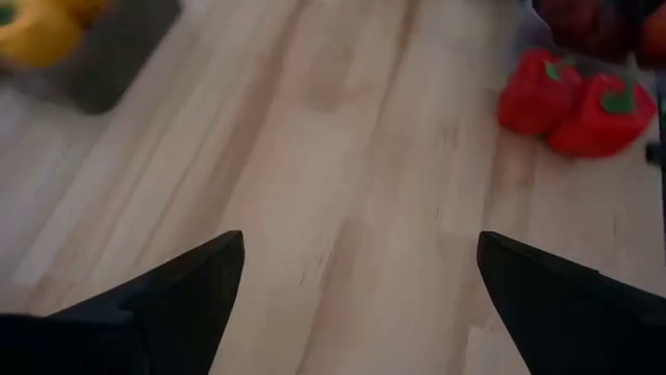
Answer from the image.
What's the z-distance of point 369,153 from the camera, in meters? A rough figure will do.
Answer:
I'd estimate 0.35 m.
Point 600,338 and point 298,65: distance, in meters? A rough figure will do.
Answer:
Close to 0.37 m.
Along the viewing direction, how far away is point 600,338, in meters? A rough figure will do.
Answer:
0.06 m.
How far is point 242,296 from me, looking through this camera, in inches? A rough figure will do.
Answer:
I'd estimate 12 in.
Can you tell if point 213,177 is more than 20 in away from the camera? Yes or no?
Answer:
no
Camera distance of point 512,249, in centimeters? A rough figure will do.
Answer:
9 cm or so.
